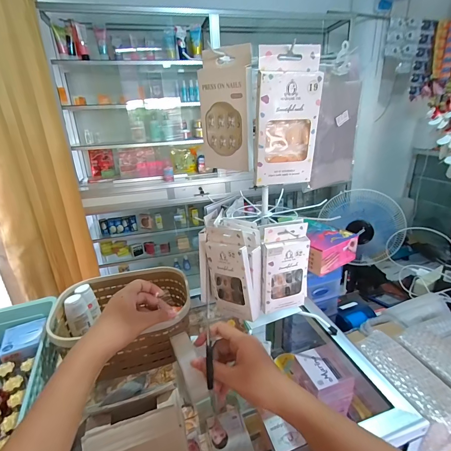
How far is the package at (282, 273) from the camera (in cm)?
42.3
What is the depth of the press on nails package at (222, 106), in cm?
34.5
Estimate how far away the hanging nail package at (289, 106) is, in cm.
31.7
